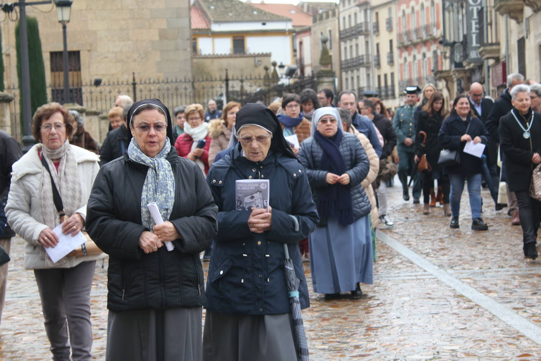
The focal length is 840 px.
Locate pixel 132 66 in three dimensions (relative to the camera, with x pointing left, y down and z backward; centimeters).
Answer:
(492, -406, -2983)

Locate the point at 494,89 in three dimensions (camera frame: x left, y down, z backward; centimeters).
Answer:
(-859, -350, -3209)

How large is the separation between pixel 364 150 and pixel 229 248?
337 cm

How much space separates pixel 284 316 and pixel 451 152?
8010 mm

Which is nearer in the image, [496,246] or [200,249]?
[200,249]

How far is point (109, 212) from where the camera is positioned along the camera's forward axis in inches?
171

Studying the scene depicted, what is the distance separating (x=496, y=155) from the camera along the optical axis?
50.2ft

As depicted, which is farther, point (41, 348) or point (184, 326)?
point (41, 348)

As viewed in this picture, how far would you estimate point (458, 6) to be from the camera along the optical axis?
3544cm

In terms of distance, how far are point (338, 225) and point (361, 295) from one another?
29.5 inches

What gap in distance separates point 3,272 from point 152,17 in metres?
24.1

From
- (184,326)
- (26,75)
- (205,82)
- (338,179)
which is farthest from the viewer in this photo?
(205,82)

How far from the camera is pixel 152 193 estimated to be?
4.29m

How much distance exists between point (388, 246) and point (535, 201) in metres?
2.25

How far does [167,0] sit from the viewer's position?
1169 inches

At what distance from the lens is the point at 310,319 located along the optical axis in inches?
291

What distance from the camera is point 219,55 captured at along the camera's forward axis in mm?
40594

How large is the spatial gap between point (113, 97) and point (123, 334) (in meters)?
25.8

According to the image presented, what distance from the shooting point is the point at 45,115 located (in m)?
5.87

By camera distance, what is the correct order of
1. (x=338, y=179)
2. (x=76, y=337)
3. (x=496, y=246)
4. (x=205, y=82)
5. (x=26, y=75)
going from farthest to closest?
(x=205, y=82)
(x=26, y=75)
(x=496, y=246)
(x=338, y=179)
(x=76, y=337)

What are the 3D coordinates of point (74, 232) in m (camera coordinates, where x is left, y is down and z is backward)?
(1.35, 0.36, -5.74)

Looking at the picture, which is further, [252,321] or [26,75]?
[26,75]

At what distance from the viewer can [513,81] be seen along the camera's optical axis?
12.8 metres
